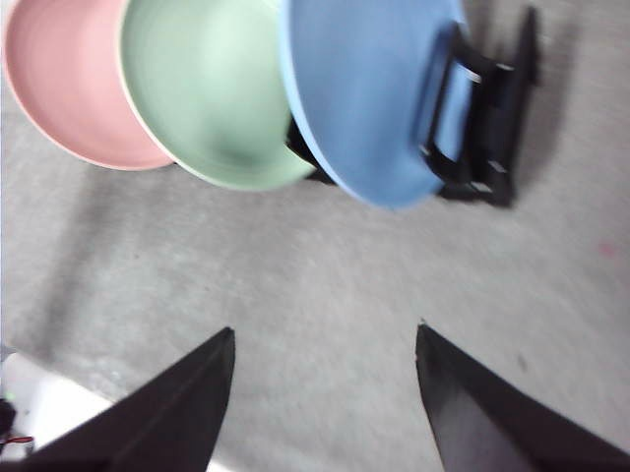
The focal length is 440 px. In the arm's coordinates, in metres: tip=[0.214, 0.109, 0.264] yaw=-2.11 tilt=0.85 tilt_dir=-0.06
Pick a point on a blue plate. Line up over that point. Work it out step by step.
Blue plate: at (369, 92)
Where the gripper would land: (477, 380)
Gap right in the picture: about -0.035 m
Gap up in the picture: about 0.193 m
Picture right, in the arm's axes = (cos(yaw), sin(yaw)) = (cos(-2.11), sin(-2.11)) = (-0.513, -0.858)
Picture up, in the arm's axes = (-sin(yaw), cos(yaw)) = (0.858, -0.513)
Move = gap right * picture right + gap up * picture up = -0.035 * (-0.513, -0.858) + 0.193 * (0.858, -0.513) = (0.184, -0.069) m
Target = tip + move = (0.214, 0.109) + (0.184, -0.069) = (0.398, 0.040) m
Distance to move = sqrt(0.184^2 + (-0.069)^2) = 0.197 m
Lined up before moving (within 0.02 m)? 0.197 >= 0.02, so no
